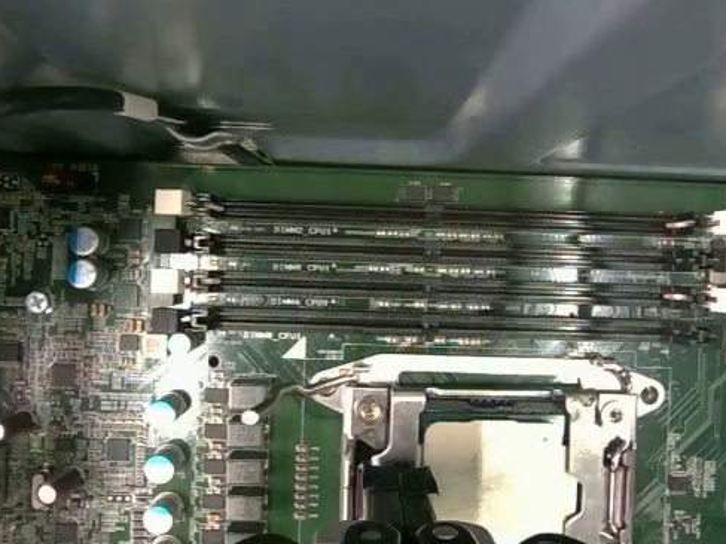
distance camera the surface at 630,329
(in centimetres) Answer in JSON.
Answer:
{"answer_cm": 17.2}
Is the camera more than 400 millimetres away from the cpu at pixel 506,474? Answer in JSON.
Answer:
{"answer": false}
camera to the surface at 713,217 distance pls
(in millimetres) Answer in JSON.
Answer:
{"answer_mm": 159}
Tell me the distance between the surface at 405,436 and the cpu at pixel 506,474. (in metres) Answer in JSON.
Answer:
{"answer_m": 0.030}
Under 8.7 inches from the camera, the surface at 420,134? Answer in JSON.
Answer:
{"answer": true}
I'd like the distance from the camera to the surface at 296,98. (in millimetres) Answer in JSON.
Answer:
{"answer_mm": 126}
